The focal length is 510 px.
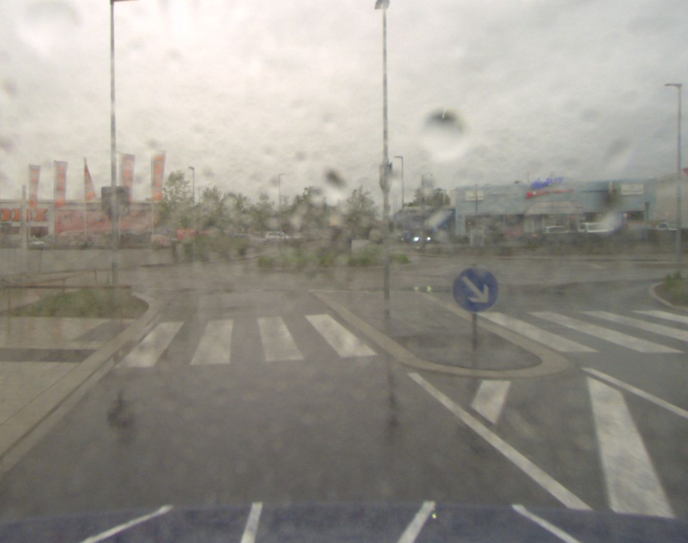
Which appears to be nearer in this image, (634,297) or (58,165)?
(634,297)

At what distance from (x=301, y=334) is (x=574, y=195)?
2131 inches

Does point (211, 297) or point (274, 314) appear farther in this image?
point (211, 297)

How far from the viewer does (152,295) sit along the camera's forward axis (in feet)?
51.8

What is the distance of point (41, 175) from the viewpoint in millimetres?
45804

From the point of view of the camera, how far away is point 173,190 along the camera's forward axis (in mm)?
64404

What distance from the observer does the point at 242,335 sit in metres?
9.20

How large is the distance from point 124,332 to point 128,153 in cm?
3876

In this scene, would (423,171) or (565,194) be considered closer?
(423,171)

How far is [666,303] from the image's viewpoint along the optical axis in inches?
487

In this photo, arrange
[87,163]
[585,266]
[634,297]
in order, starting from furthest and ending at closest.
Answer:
[87,163], [585,266], [634,297]

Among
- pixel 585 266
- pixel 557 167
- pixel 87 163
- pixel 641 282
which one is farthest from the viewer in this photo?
pixel 557 167

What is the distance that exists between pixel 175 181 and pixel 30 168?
1998 cm

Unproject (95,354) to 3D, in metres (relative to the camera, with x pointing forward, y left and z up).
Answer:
(7.45, 3.92, -1.31)

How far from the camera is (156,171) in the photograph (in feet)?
137

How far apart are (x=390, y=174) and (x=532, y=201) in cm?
4668

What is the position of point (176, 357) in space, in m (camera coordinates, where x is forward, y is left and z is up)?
(7.55, 2.62, -1.32)

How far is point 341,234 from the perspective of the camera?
29048mm

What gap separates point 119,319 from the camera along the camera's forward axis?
10691mm

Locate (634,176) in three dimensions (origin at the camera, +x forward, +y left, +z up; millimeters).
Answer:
(55622, -27780, 9501)

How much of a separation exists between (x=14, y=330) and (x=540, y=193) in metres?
55.9

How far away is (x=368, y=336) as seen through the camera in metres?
8.62

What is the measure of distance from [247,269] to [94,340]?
18.6 m
